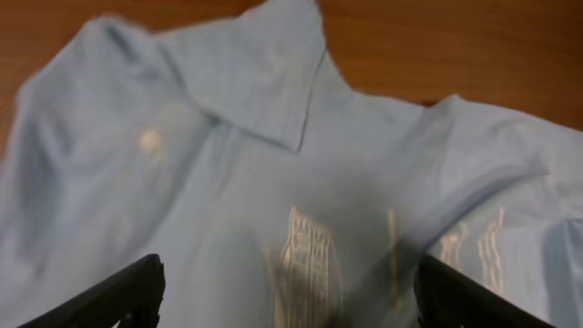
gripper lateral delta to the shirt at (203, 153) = 6 centimetres left.
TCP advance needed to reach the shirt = 12 centimetres.
